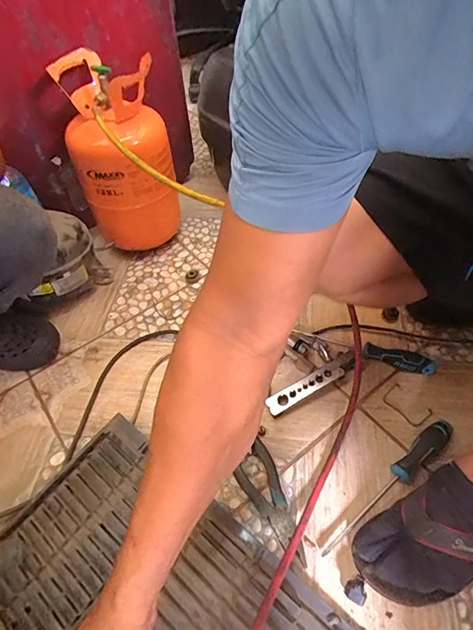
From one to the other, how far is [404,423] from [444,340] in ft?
0.593

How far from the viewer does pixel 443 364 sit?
0.650 m

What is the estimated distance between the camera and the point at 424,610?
44.8 centimetres

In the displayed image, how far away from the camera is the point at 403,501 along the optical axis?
48.6 cm

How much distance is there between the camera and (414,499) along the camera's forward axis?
47.7 cm

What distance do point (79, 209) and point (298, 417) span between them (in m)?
0.686

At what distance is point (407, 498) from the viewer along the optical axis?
1.600 feet

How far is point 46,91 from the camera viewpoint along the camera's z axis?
26.88 inches

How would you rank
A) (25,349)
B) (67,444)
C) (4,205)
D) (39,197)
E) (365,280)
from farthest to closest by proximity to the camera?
1. (39,197)
2. (25,349)
3. (67,444)
4. (365,280)
5. (4,205)

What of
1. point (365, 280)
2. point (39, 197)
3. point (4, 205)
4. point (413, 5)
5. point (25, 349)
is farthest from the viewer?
point (39, 197)

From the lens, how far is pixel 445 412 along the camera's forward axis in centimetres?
59.9

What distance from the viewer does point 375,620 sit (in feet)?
1.467

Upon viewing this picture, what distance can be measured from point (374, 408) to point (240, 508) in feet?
0.842

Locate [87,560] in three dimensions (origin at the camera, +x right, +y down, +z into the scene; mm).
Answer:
(-185, 303, 478)

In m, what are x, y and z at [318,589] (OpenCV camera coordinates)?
(0.099, 0.333, 0.468)

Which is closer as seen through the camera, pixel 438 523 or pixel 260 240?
pixel 260 240

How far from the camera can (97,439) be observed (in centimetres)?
56.8

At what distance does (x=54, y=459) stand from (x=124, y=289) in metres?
0.357

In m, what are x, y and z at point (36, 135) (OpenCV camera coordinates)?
(-0.381, -0.342, 0.737)

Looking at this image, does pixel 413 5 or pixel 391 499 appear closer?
pixel 413 5

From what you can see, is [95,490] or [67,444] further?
[67,444]

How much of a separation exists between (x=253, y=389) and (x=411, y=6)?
26.7cm

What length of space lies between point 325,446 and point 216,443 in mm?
304
